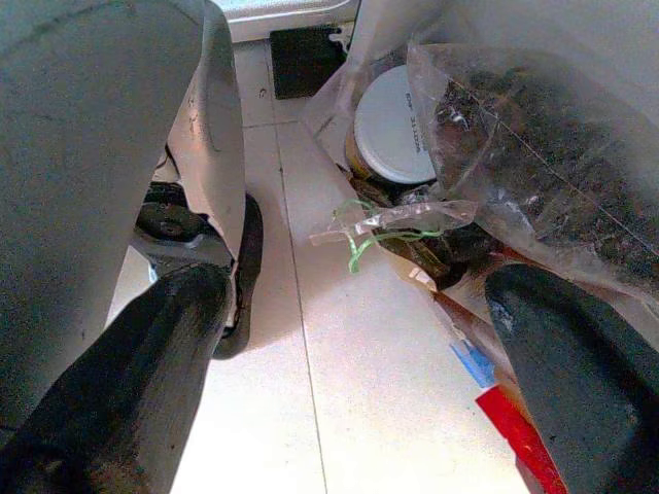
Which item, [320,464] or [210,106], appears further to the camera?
[320,464]

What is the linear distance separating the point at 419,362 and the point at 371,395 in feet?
0.240

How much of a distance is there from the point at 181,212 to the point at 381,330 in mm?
325

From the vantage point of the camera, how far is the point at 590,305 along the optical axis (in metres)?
0.076

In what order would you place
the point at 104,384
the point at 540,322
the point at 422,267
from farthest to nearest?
the point at 422,267, the point at 540,322, the point at 104,384

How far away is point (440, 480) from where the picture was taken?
0.523m

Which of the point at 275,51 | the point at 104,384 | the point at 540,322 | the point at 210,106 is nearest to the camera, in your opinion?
the point at 104,384

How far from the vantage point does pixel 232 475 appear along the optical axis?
514 mm

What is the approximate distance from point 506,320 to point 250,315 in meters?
0.421

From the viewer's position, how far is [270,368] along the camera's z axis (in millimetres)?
517

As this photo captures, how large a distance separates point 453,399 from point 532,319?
0.485m

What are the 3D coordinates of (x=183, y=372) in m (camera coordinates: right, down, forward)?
(-0.026, 0.023, 0.075)

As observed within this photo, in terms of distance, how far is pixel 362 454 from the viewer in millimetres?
522

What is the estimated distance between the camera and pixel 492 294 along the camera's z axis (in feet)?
0.328

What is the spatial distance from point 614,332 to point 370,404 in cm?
48.7

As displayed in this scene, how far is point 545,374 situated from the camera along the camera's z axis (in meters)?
0.081

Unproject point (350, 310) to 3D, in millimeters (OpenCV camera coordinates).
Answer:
(26, 82, 524)

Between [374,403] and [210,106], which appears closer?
[210,106]

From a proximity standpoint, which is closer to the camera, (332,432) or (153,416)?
(153,416)

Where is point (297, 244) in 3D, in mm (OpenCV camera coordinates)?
(-42, -1, 529)

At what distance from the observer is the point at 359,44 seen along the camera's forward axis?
31.9cm

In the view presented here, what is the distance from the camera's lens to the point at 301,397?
0.518 meters
